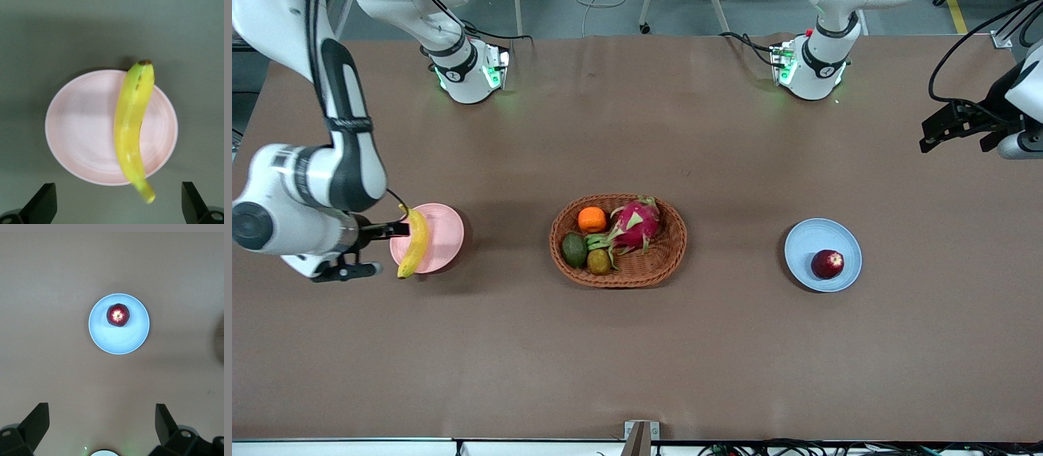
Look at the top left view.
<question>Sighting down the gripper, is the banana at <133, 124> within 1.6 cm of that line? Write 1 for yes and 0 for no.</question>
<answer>0</answer>
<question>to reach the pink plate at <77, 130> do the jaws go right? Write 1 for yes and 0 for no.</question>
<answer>0</answer>
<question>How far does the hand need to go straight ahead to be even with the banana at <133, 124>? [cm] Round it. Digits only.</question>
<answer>13</answer>
